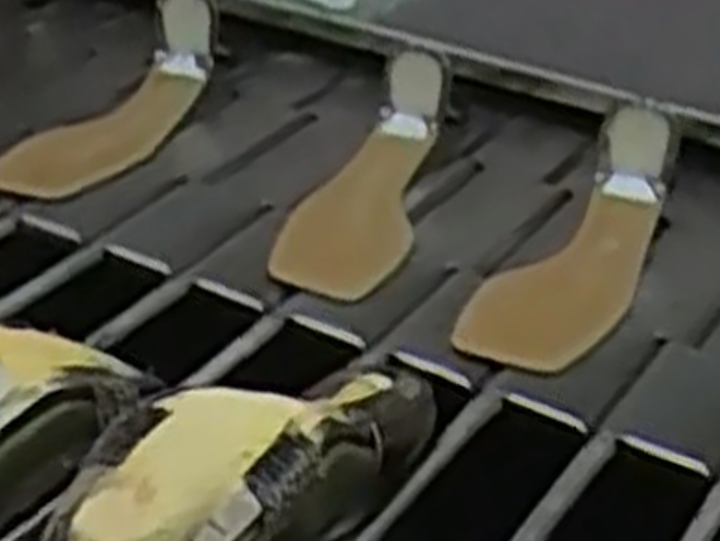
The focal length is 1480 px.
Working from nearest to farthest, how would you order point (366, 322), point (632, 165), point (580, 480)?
point (580, 480) → point (366, 322) → point (632, 165)

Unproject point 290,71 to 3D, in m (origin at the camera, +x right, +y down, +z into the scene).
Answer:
(-0.050, -0.143, 1.061)

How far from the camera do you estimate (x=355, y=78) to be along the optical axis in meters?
1.004

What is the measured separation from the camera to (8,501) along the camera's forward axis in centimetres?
62.0

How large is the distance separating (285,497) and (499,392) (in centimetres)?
20.6

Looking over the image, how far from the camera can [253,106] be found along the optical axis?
102.2 centimetres

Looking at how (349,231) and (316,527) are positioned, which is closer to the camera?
(316,527)

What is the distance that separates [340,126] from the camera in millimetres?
967

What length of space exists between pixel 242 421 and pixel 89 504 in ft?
0.224

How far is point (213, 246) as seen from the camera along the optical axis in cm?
86.5

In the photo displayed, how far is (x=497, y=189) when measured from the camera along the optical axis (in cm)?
92.7

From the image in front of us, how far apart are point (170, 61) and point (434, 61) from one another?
0.198 m

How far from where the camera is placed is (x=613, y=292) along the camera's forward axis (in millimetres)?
827

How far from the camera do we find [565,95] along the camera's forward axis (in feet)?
3.341

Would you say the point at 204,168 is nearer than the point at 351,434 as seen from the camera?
No

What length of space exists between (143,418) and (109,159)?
1.201ft

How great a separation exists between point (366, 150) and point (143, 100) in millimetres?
186

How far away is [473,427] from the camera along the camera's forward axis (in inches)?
28.73

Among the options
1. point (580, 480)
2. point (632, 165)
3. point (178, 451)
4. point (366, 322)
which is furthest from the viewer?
point (632, 165)

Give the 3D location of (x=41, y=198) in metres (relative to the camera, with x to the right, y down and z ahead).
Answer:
(-0.191, -0.043, 0.884)

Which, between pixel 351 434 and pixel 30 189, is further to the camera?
pixel 30 189

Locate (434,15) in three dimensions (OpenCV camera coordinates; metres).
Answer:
(0.057, -0.196, 1.139)
